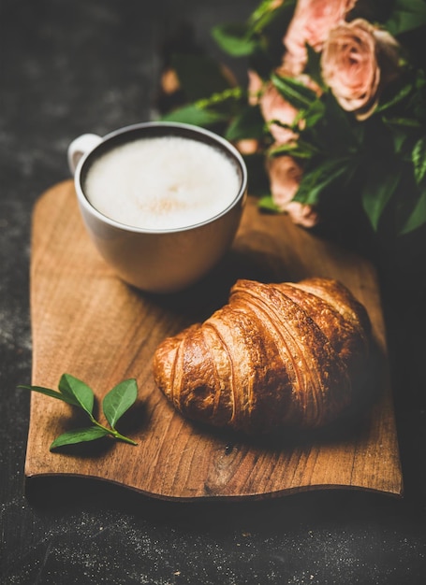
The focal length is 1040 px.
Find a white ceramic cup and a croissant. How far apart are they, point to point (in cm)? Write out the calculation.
White ceramic cup: at (153, 244), depth ≈ 62.0 cm
Croissant: at (269, 358), depth ≈ 58.9 cm
Difference in the image plane ≈ 9.4 cm
Depth difference = 62.0 - 58.9 = 3.1 cm
Distance = sqrt(difference in the image plane^2 + depth difference^2) = sqrt(9.4^2 + 3.1^2) = 9.9 cm
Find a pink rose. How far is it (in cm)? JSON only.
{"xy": [359, 64], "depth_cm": 64.6}
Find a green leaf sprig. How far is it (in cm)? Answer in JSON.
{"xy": [86, 405], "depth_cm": 60.1}
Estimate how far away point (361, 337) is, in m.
0.613
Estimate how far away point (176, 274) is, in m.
0.649
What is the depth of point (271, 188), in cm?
72.6
